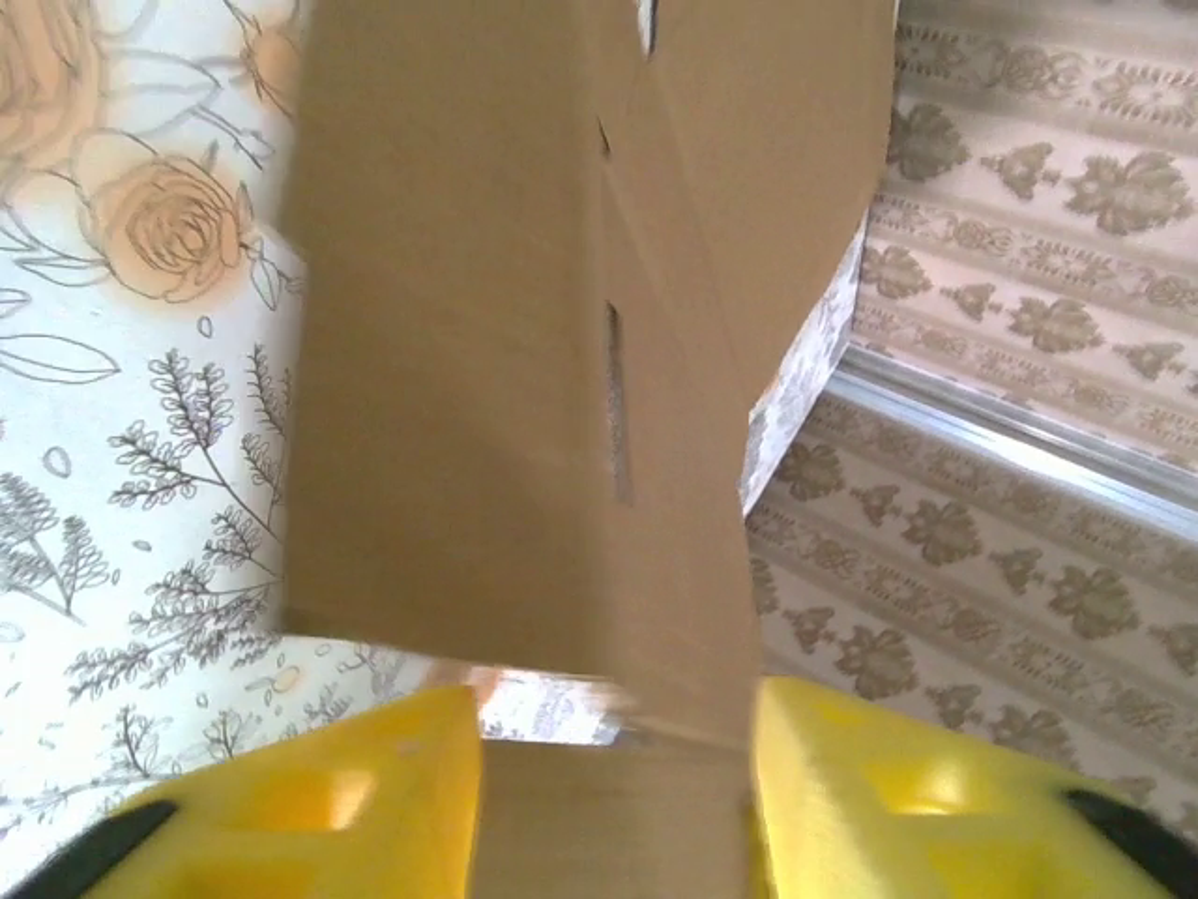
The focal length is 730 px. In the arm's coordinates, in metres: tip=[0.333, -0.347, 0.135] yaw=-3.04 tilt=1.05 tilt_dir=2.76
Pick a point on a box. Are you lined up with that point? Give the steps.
Box: pixel (571, 235)
Going straight down, the gripper lands at: (98, 386)
Error right in the picture ≈ 0.127 m
Error up in the picture ≈ -0.031 m, after correcting for the viewing angle (in raw pixels, the point is above the landing spot)
Picture right, in the arm's axes = (cos(yaw), sin(yaw)) = (cos(-3.04), sin(-3.04)) = (-0.995, -0.101)
Picture up, in the arm's axes = (-sin(yaw), cos(yaw)) = (0.101, -0.995)
Move = error right × picture right + error up × picture up = 0.127 × (-0.995, -0.101) + (-0.031) × (0.101, -0.995) = (-0.129, 0.018) m
New position = tip + move = (0.333, -0.347) + (-0.129, 0.018) = (0.204, -0.329) m
Distance to move = √((-0.129)² + 0.018²) = 0.130 m
Lined up (within 0.02 m)? 0.130 ≥ 0.02, so no
